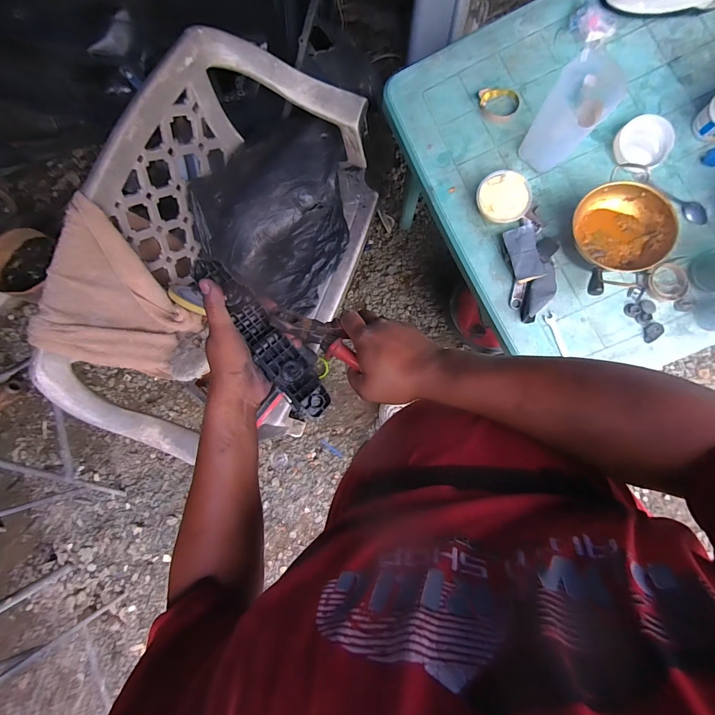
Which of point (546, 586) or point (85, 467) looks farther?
point (85, 467)

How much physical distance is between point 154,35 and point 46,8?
14.66 inches

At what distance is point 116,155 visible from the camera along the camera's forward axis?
802 millimetres

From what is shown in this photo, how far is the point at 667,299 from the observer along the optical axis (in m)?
0.765

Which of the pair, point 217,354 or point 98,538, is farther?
point 98,538

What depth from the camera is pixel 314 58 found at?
111.5cm

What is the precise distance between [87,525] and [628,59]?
238.5cm

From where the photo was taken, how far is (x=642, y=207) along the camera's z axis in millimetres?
724

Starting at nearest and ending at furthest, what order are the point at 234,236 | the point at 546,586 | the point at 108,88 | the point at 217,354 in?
the point at 546,586 → the point at 217,354 → the point at 234,236 → the point at 108,88

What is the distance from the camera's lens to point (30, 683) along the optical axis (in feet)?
4.672

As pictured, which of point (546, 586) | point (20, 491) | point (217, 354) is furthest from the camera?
point (20, 491)

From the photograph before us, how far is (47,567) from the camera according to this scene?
1.496 meters

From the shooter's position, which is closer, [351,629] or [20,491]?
[351,629]

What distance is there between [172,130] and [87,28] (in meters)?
0.719

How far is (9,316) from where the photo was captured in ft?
5.227

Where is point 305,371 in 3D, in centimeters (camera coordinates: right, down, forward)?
(-6.9, 1.7, 45.8)

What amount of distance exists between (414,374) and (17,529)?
6.651 feet

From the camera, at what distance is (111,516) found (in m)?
1.511

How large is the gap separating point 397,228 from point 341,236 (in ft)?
1.530

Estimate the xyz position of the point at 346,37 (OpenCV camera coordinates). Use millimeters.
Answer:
(-43, -1185, 1262)

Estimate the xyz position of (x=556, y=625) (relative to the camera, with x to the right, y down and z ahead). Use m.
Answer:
(0.094, 0.127, 0.173)

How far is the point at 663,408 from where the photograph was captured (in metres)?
0.267

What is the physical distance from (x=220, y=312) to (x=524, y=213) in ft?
2.300
